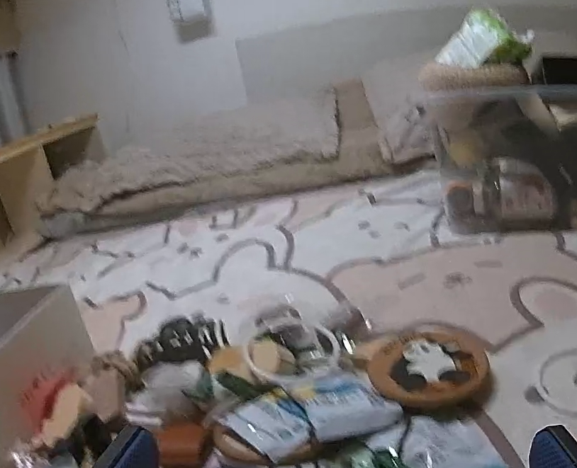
The distance from the camera to the surface at (208, 260) is 71.4 centimetres.
The distance from the surface at (17, 406) to the surface at (449, 368) is 40.4 centimetres.
Between the surface at (17, 406) and the surface at (310, 191), the one more in the foreground is the surface at (17, 406).
The distance between the lens and the surface at (408, 455) is 23.9 centimetres.
From the look of it, the surface at (377, 37) is 123.8 centimetres from the camera.
